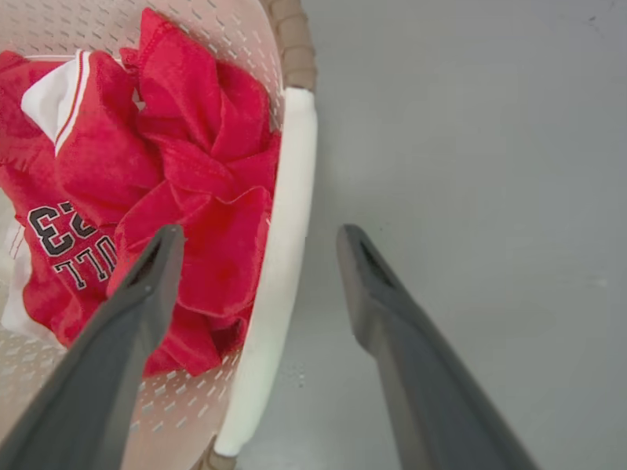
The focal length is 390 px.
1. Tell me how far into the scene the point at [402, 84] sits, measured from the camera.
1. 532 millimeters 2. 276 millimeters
2.
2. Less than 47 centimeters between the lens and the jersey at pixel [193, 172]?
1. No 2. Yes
2.
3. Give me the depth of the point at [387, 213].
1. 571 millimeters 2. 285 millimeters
2.
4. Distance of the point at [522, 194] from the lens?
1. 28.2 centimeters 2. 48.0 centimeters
1.
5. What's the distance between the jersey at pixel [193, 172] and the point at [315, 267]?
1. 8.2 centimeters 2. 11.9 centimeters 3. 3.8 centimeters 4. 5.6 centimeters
2.
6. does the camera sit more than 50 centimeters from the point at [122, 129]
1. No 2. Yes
1.
